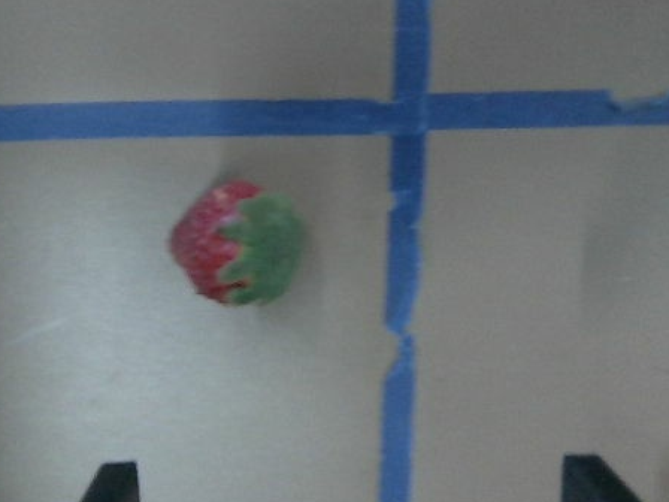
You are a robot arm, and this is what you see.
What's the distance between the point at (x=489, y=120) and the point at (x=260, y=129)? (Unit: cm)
roughly 6.3 centimetres
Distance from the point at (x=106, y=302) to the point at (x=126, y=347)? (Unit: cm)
Around 1.5 centimetres, point to point.
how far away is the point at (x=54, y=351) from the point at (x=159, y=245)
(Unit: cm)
Around 4.5 centimetres, point to point.
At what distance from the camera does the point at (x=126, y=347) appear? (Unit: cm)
Somewhere near 20.2 centimetres.
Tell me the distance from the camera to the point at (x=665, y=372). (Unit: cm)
Around 21.2 centimetres.
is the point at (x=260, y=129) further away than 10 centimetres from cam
Yep
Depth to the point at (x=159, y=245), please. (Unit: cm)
19.5 centimetres.
